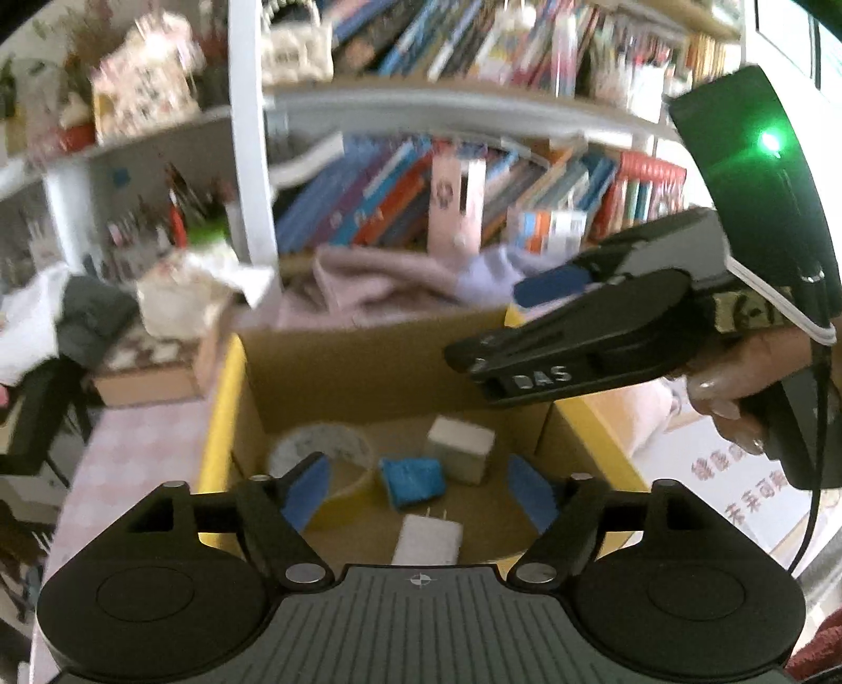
**The gripper's maximum opening is 10 cm. Is the small blue block @ 413,481 too wide to go between the fingers?**
No

**In camera terms, the target is the cardboard box @ 387,381: what left/right, up/down and forward/back move should the small blue block @ 413,481 make to get there? (Unit: cm) Use signs: + is left and down and forward.**
2.4, -7.6, 5.2

